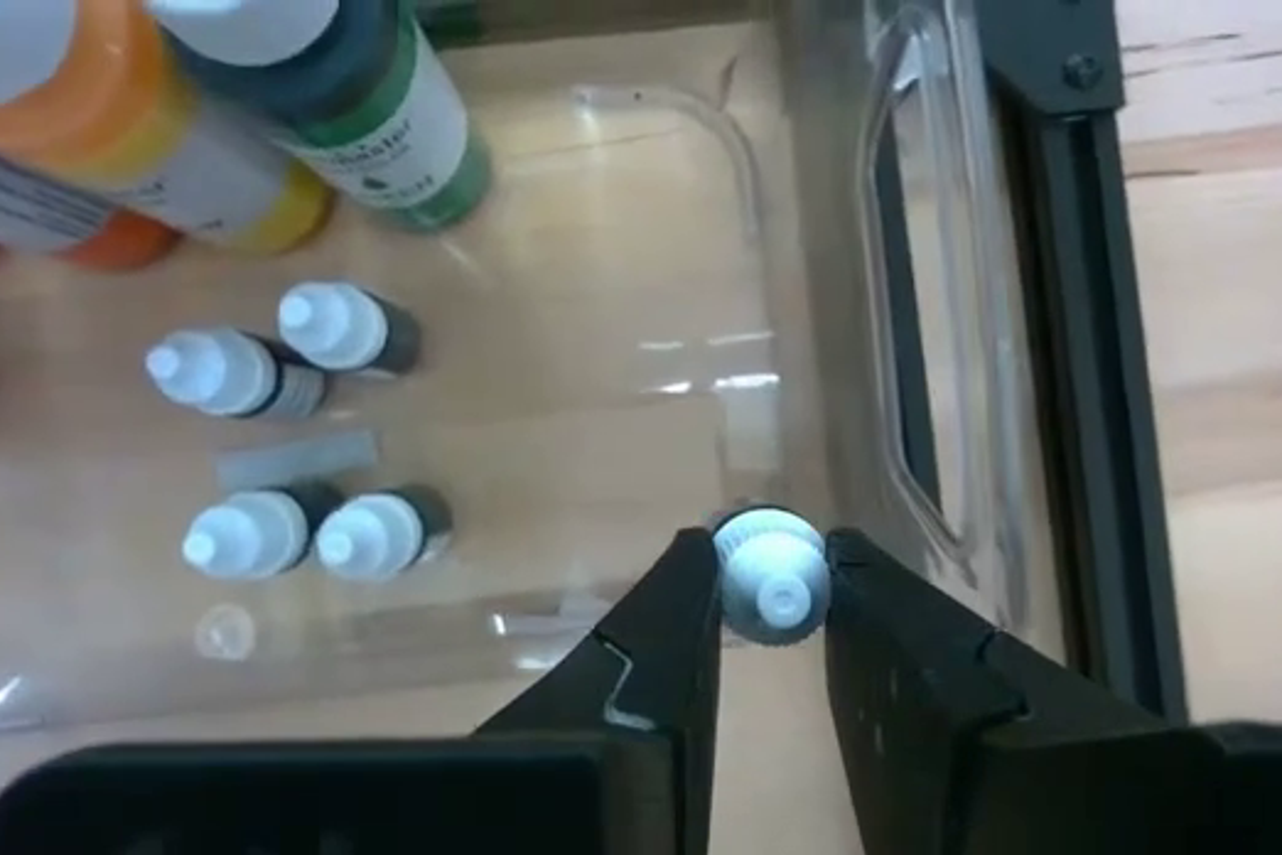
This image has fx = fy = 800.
1. Can I get the width of the small bottle at (x=224, y=372) in meters?
roughly 0.018 meters
2. distance from camera to the small bottle at (x=224, y=372) in meters?
I'd say 0.161 meters.
